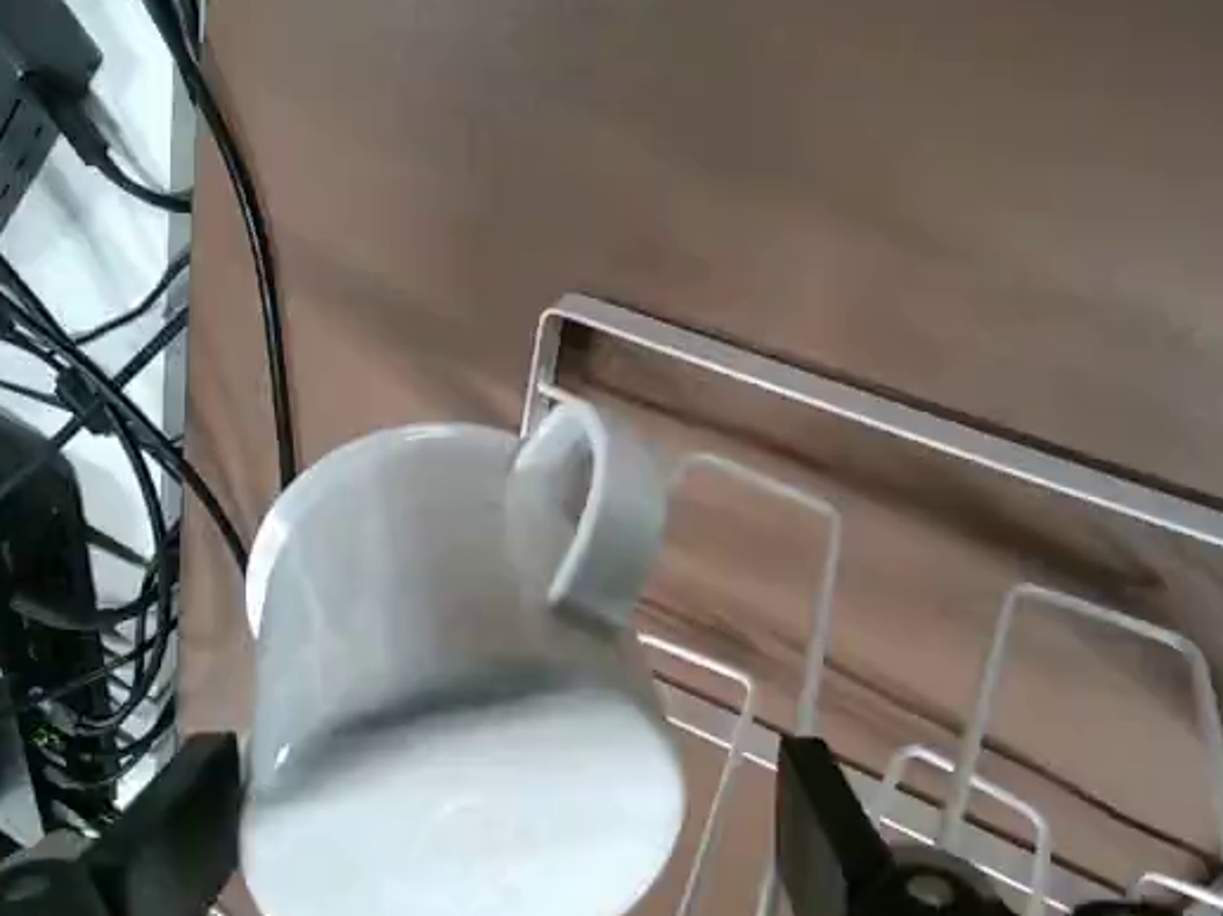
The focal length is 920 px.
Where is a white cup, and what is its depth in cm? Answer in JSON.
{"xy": [467, 805], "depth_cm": 12.9}
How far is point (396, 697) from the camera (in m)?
0.127
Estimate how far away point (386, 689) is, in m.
0.128
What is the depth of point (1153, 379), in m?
0.212
